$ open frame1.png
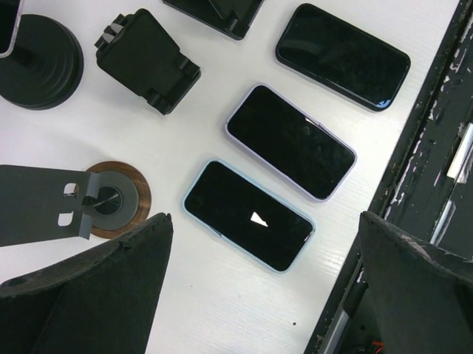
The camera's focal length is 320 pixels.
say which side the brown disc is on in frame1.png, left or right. Left.
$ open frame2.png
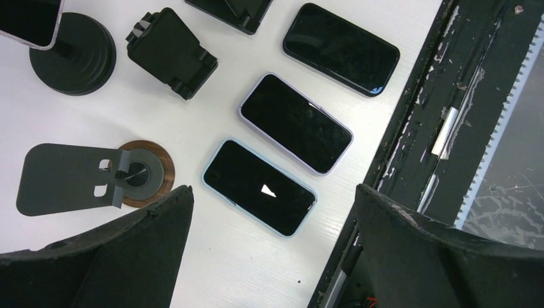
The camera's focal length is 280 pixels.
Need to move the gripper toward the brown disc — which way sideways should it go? Left.
